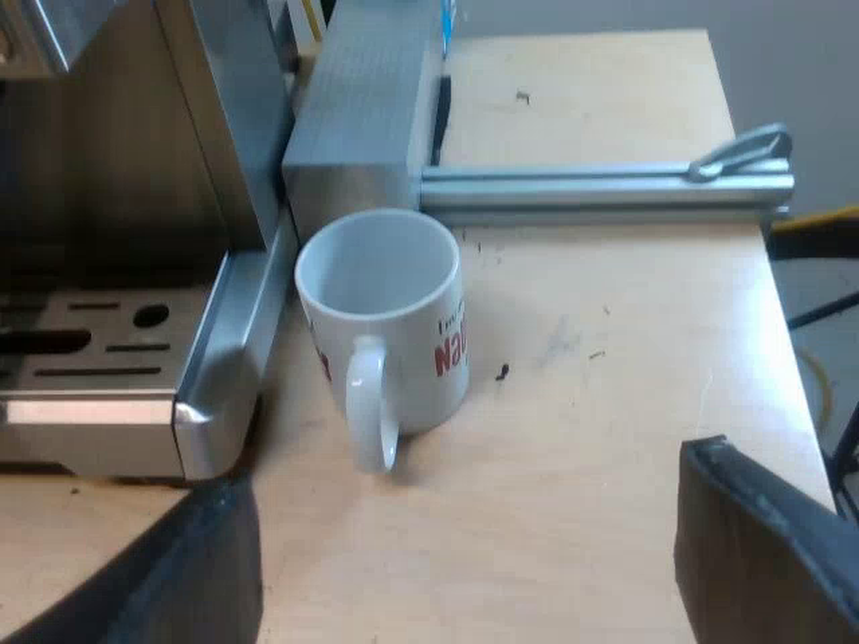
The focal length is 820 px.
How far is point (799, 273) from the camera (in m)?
1.573
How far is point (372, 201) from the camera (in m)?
0.503
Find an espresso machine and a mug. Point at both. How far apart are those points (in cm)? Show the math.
Espresso machine: pixel (128, 153), depth ≈ 43.7 cm
Mug: pixel (410, 352), depth ≈ 39.4 cm
Gap across the image ≈ 18.3 cm
Depth gap = 43.7 - 39.4 = 4.3 cm
Distance = √(gap across the image² + depth gap²) = √(18.3² + 4.3²) = 18.8 cm
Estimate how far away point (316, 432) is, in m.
0.450
